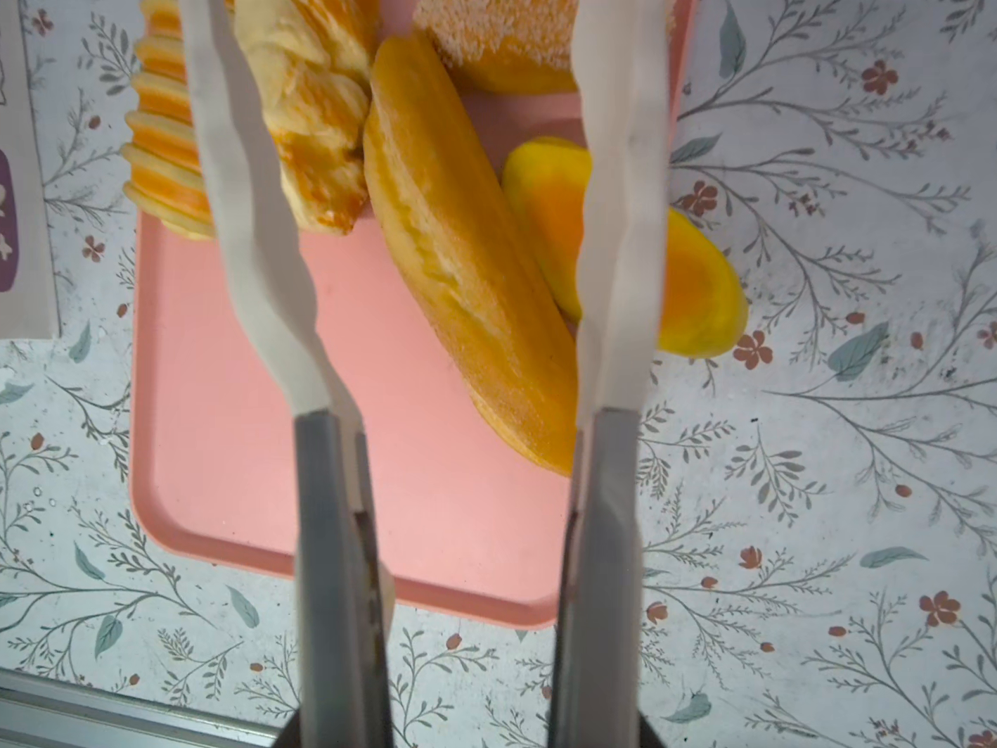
- How much space is there between your fingertips and the yellow loaf @ <461, 253>? No need to be exact. Say it as you would aloud.
- fourteen centimetres
- Compute the distance along the gripper's forward axis from the finger tips to the pink tray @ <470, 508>. No need to be exact. Say it as you would aloud.
- fifteen centimetres
